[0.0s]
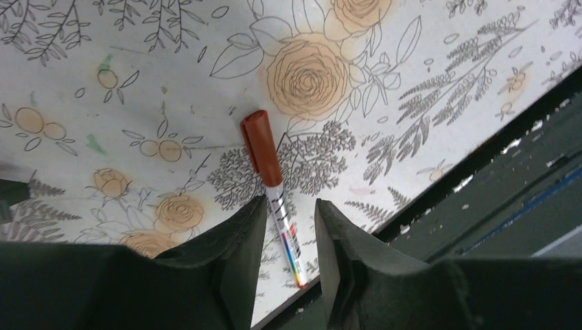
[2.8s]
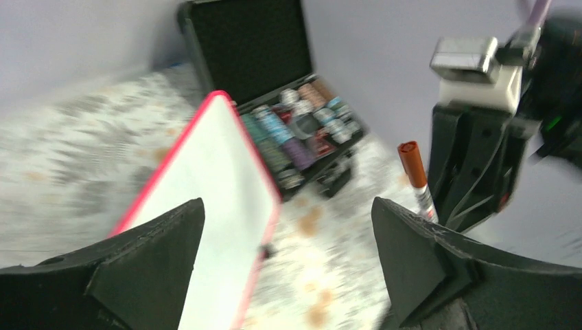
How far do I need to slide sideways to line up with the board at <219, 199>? 10 centimetres left
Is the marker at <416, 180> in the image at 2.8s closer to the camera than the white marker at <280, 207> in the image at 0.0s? no
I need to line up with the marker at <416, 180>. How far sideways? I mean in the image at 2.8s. 9 centimetres right
